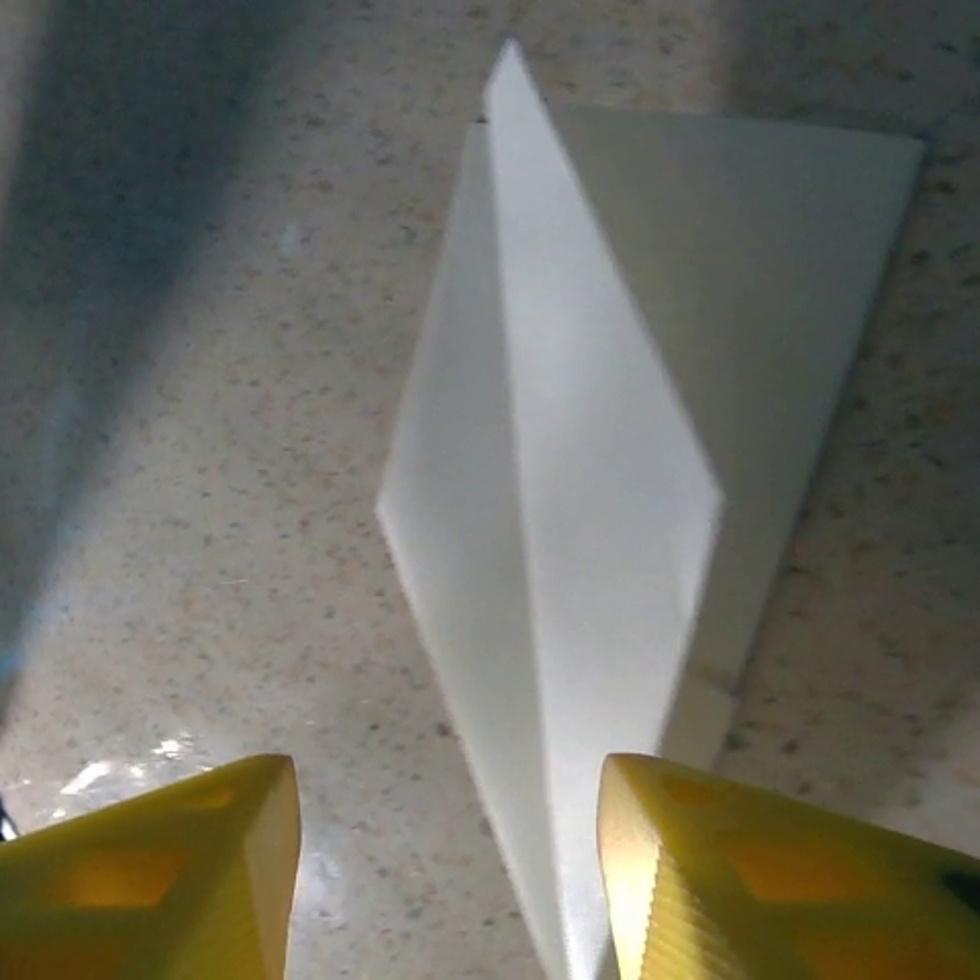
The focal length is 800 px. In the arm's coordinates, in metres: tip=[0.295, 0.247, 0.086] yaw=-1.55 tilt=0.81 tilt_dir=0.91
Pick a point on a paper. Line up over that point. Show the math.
Paper: at (658, 280)
Going straight down, the gripper lands at: (671, 694)
Gap right in the image ≈ -0.006 m
Gap up in the image ≈ 0.077 m
Image right, in the arm's axes = (cos(yaw), sin(yaw)) = (cos(-1.55), sin(-1.55)) = (0.021, -1.000)
Image up, in the arm's axes = (-sin(yaw), cos(yaw)) = (1.000, 0.021)
Move = gap right * image right + gap up * image up = -0.006 * (0.021, -1.000) + 0.077 * (1.000, 0.021) = (0.077, 0.008) m
Target = tip + move = (0.295, 0.247) + (0.077, 0.008) = (0.372, 0.255) m
Length of the move = sqrt(0.077^2 + 0.008^2) = 0.077 m
Already lined up (within 0.02 m)? 0.077 >= 0.02, so no
